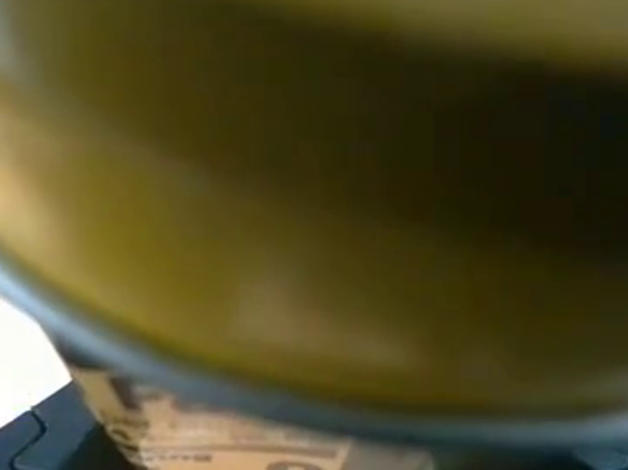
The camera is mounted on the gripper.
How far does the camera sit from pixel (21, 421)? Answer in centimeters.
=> 6.5 centimeters.
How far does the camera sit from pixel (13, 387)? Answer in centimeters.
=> 26.1 centimeters.
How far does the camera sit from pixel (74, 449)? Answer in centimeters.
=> 5.9 centimeters.
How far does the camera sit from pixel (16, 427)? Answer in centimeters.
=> 6.4 centimeters.
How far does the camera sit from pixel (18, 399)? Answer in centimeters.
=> 25.7 centimeters.
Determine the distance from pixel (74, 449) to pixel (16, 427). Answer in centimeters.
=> Around 1.0 centimeters.
